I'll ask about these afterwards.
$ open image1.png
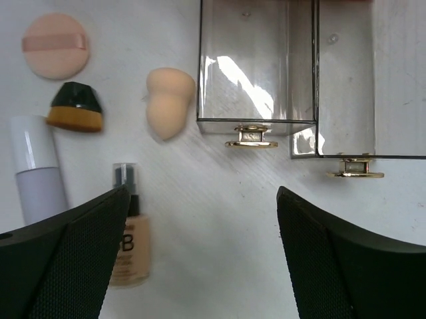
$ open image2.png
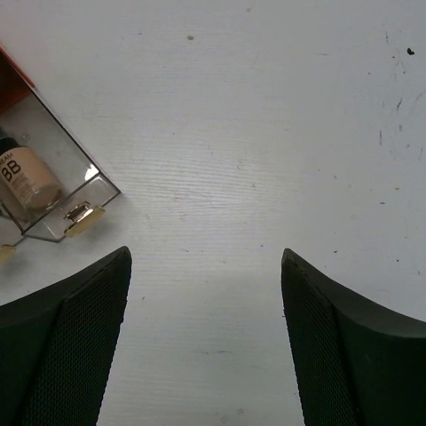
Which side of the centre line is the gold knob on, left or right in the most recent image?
left

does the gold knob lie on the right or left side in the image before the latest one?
right

